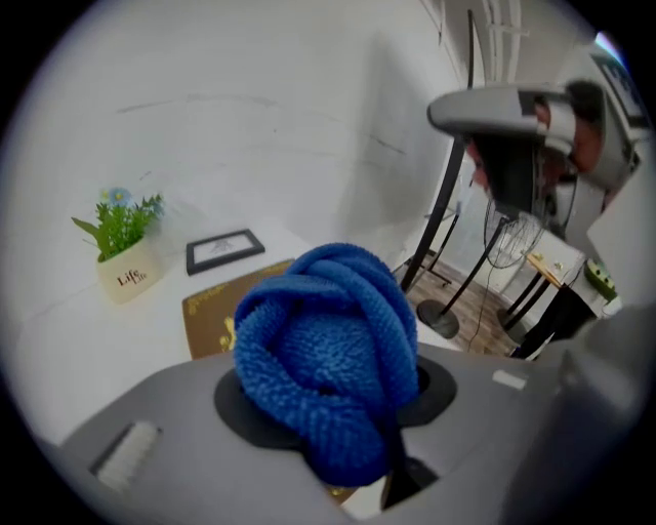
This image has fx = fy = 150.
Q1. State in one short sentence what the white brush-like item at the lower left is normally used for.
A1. It is normally used for scrubbing or sweeping surfaces clean.

Q2. Give an estimate of the distance between the balled-up blue knitted cloth at (x=323, y=329) and the spot at (x=251, y=158). I need it in meters. Number only.
A2. 0.381

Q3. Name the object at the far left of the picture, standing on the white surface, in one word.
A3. Plant

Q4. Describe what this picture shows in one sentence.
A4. A bundled blue cloth sits in front of a gripper, with a potted plant, a small dark frame and a brown item on a white surface behind it, and robotic equipment and stands at the right.

